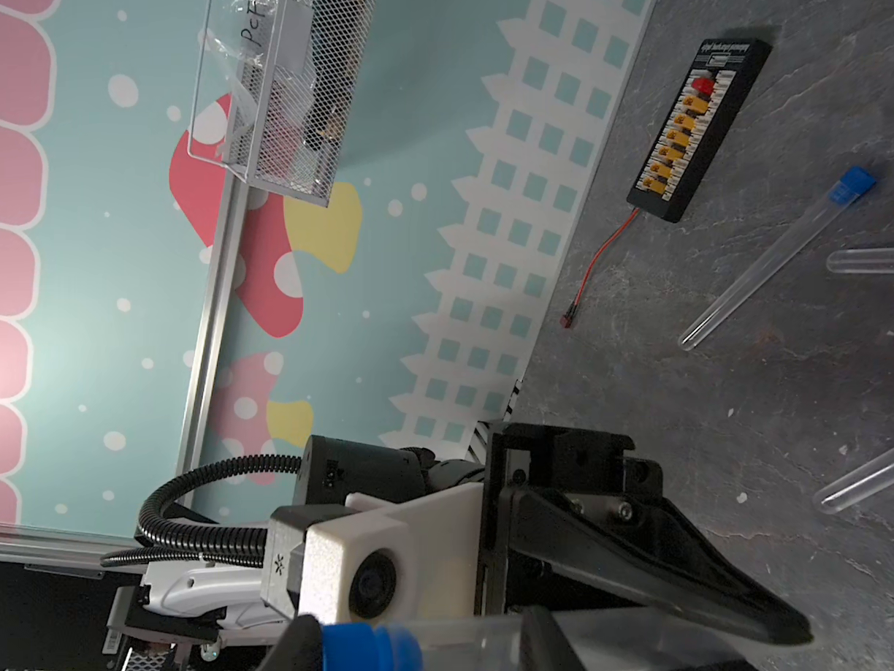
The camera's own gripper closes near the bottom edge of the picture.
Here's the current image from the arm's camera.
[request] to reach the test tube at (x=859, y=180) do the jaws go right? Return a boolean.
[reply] true
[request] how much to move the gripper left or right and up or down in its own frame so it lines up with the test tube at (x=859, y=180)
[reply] 27.8 cm right, 5.1 cm up
